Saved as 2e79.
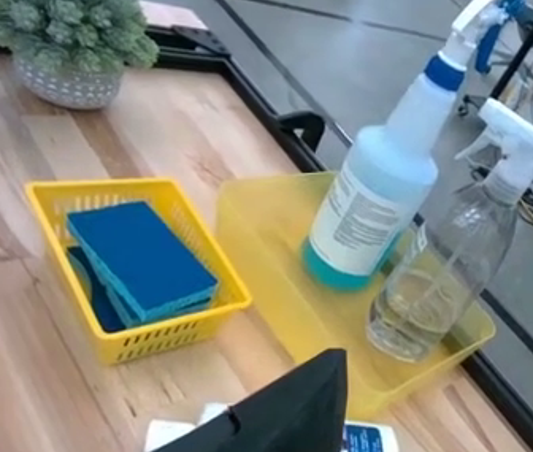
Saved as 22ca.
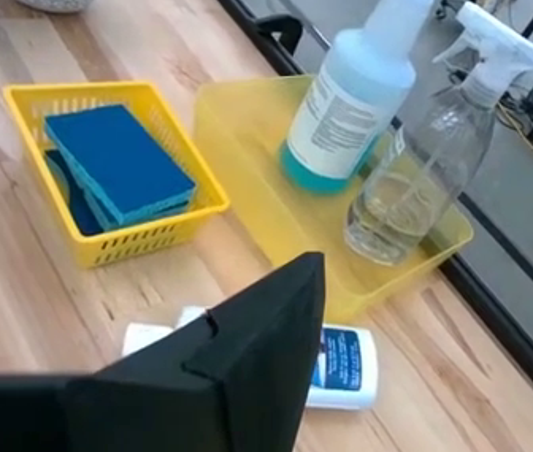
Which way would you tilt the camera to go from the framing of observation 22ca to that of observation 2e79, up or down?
up
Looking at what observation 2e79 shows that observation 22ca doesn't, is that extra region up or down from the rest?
up
